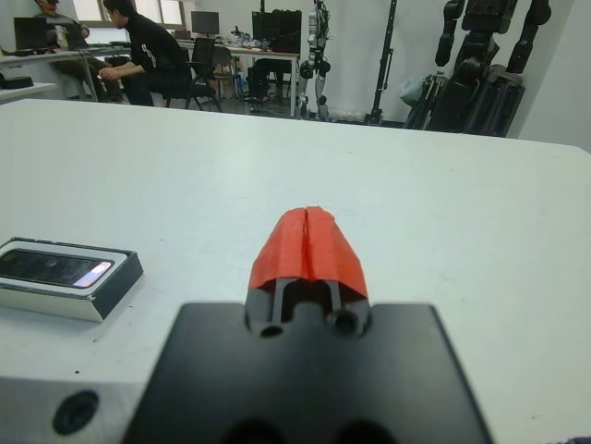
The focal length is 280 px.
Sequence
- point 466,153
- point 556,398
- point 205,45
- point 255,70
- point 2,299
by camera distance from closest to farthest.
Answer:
1. point 556,398
2. point 2,299
3. point 466,153
4. point 205,45
5. point 255,70

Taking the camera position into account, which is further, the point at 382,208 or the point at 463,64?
the point at 463,64

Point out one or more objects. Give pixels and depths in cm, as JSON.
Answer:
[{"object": "box", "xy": [68, 301], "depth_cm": 16.6}]

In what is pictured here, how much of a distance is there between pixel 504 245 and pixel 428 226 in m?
0.07

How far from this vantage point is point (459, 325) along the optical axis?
18.4 cm

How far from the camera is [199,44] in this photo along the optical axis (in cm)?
259.4

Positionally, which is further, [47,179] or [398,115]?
[398,115]

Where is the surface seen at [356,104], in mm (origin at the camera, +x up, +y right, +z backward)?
(1427, 552, -2901)

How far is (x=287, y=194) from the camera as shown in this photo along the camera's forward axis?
0.33 meters

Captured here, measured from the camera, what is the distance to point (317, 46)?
234.6cm

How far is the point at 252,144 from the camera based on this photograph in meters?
0.49

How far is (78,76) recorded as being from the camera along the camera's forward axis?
275.6 cm

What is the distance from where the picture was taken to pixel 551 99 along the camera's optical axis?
1616 millimetres

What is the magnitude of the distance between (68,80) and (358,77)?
2966 mm

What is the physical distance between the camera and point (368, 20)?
8.306 feet

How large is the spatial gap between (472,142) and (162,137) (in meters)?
0.62

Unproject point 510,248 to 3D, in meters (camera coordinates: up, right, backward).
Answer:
(-0.008, 0.197, -0.262)

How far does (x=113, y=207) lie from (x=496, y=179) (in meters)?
0.50
